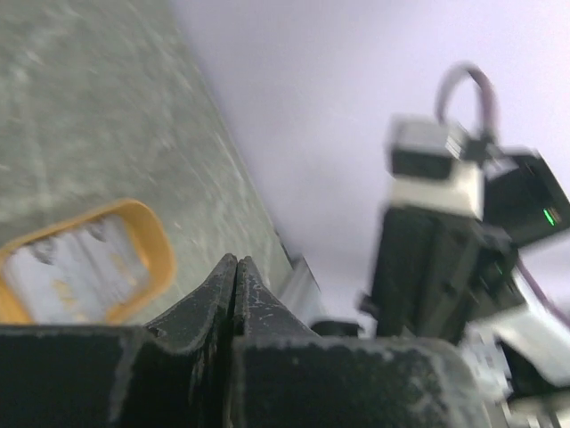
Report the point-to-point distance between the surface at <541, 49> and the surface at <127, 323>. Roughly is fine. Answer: Approx. 27 in.
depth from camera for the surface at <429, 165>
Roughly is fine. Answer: Approx. 10 in.
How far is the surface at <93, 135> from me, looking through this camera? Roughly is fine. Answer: Approx. 17 in.
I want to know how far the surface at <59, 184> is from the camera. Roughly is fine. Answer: Approx. 15 in.
